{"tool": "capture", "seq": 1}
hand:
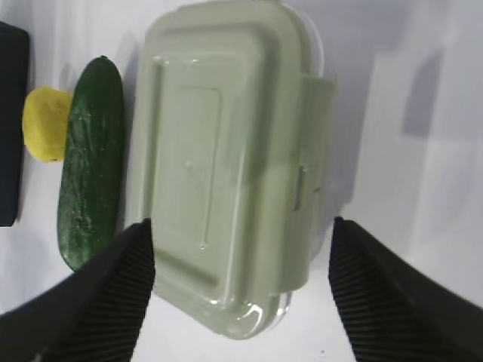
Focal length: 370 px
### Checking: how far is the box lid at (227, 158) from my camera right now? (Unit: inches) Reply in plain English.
About 6.0 inches.

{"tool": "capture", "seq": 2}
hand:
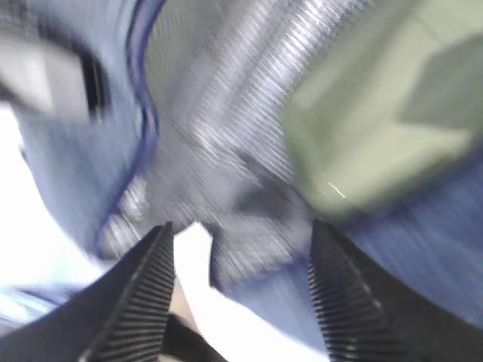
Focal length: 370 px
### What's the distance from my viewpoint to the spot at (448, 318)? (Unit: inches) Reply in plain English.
2.7 inches.

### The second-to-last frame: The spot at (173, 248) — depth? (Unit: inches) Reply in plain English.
Its depth is about 7.0 inches.

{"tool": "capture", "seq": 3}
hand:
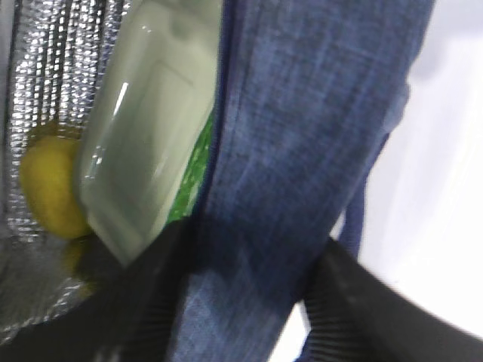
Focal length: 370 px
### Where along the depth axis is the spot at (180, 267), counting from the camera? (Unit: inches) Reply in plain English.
The depth is 4.1 inches.

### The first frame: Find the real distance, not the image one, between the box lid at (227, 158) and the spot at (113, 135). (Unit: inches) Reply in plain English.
About 6.4 inches apart.

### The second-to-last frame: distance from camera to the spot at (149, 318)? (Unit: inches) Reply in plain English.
That's 3.6 inches.

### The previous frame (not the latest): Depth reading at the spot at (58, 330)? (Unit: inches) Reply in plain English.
Close to 2.5 inches.

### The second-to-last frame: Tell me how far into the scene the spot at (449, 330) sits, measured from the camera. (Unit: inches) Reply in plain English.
I'd say 2.5 inches.

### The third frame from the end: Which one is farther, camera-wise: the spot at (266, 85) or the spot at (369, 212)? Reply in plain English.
It would be the spot at (369, 212).

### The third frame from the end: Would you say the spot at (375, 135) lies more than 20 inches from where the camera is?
No

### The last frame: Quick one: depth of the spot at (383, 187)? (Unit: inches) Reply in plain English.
Around 7.8 inches.

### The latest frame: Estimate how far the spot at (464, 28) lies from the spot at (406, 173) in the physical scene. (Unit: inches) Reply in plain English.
approx 2.9 inches

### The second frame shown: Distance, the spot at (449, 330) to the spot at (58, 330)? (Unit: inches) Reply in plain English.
I get 2.6 inches.

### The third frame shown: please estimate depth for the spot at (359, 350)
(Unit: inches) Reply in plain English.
Roughly 2.5 inches from the viewpoint.

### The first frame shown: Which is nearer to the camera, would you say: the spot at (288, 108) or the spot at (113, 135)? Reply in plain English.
The nearer one is the spot at (288, 108).

